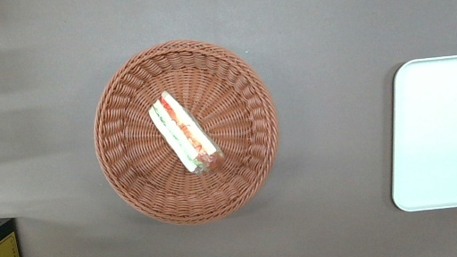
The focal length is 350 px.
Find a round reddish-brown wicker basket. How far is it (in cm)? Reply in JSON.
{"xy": [128, 181], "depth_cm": 59.2}
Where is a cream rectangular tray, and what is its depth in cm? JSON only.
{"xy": [440, 133], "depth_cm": 60.1}
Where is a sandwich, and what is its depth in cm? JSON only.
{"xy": [186, 133], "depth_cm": 51.0}
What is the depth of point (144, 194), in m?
0.60
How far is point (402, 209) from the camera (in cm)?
62.5
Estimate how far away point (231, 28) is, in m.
0.57
